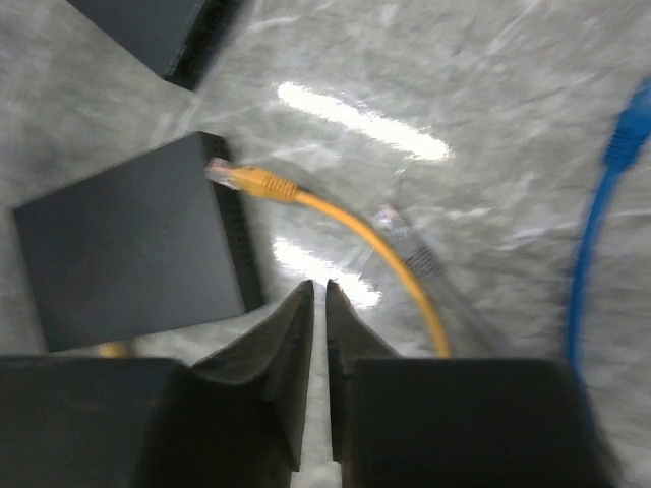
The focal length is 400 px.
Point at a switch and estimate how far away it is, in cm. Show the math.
Location: (122, 254)
Endpoints: (116, 166), (159, 332)
Apparent size = √((159 - 116)² + (332 - 166)²) = 171 px
True size ≈ 9.7 cm
Distance = focal length × true size / apparent size = 400 × 9.7 / 171 = 22.7 cm
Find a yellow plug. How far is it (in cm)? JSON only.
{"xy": [249, 181], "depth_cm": 19.7}
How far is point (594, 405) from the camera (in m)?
0.18
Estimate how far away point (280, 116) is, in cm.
21.7
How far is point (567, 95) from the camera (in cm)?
17.1
